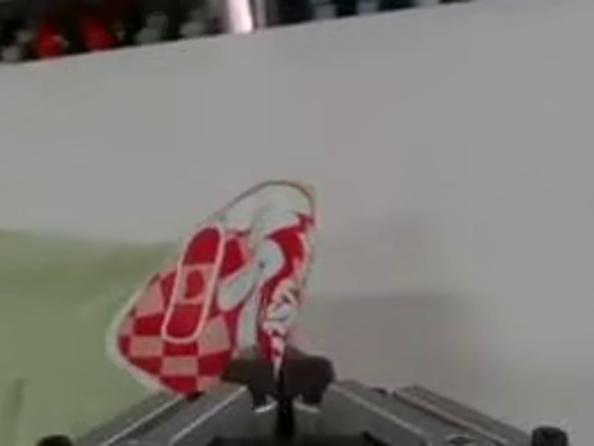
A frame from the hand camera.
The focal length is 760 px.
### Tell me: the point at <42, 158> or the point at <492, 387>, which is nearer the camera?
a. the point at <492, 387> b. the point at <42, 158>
a

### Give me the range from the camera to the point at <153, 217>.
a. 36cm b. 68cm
a

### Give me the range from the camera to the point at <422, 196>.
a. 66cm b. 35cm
b

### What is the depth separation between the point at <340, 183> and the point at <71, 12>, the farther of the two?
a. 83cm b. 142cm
a

